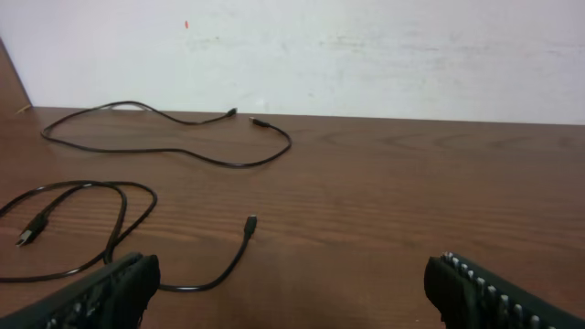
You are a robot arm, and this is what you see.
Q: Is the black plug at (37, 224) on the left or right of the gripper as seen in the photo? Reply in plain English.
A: For the black plug at (37, 224), it's left.
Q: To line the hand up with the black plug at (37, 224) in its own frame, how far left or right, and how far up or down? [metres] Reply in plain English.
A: It's 0.285 m left and 0.131 m down.
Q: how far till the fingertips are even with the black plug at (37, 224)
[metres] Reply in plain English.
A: 0.193 m more.
